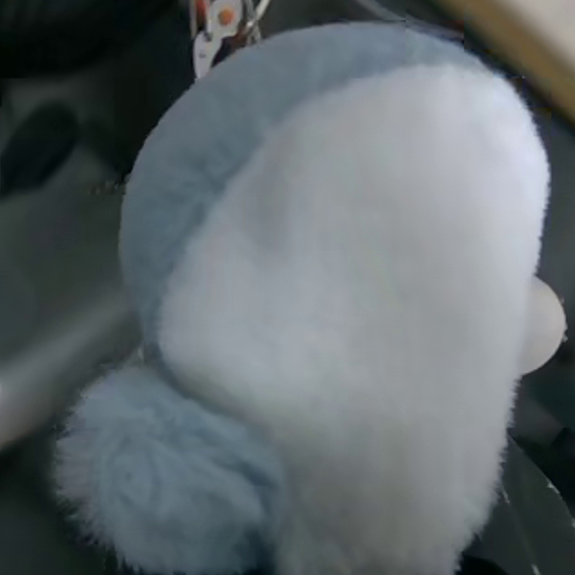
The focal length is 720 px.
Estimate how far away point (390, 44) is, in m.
0.065
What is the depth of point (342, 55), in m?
0.065
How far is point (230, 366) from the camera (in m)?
0.060
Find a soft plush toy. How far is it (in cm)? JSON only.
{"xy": [341, 302], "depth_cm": 5.9}
